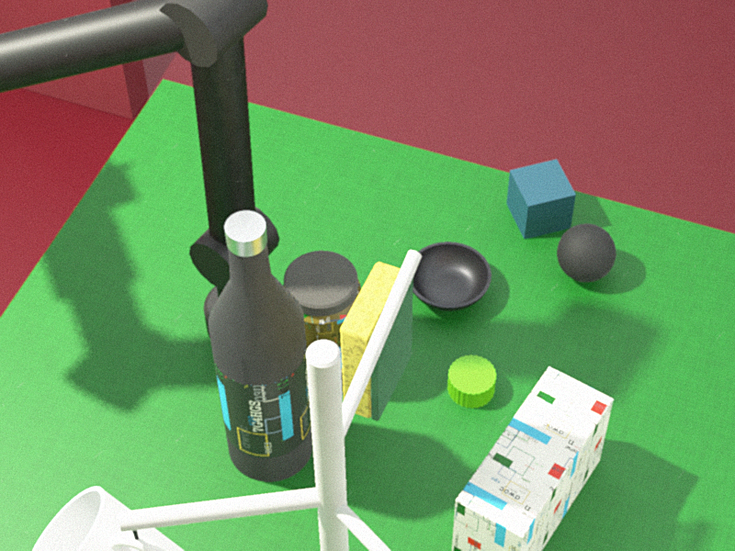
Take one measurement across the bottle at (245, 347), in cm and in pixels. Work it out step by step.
Real span ~ 7.3 cm
Opposite edges: (212, 350), (305, 342)
Span in the image = sqrt((305 - 212)**2 + (350 - 342)**2) = 93 px
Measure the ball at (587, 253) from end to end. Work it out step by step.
Real span ~ 5.5 cm
Opposite edges: (557, 253), (616, 253)
Span in the image = 616 - 557 = 59 px
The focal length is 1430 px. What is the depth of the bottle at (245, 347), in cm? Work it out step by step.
Distance = focal length * real span / span in the image = 1430 * 7.3 / 93 = 112.2 cm
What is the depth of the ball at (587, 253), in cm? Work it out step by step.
Distance = focal length * real span / span in the image = 1430 * 5.5 / 59 = 133.3 cm
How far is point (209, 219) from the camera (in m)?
1.224
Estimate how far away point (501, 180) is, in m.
1.477
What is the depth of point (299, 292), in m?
1.228
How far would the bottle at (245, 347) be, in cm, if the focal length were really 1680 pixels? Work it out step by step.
Distance = focal length * real span / span in the image = 1680 * 7.3 / 93 = 131.9 cm
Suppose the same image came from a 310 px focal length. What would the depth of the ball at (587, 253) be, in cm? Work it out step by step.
Distance = focal length * real span / span in the image = 310 * 5.5 / 59 = 28.9 cm
